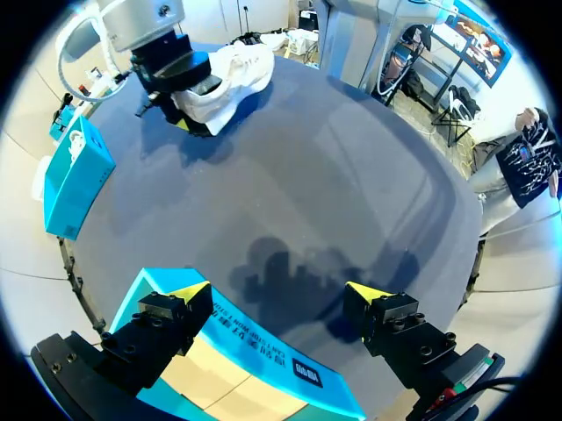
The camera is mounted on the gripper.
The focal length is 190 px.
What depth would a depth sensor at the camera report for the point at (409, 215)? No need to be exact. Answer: It's about 0.33 m away.
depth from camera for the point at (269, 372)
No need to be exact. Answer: That's 0.16 m.
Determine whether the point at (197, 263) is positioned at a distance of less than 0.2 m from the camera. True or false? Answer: false
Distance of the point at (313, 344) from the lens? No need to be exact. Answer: Maybe 0.27 m.
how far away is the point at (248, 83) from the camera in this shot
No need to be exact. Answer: Its depth is about 0.30 m.
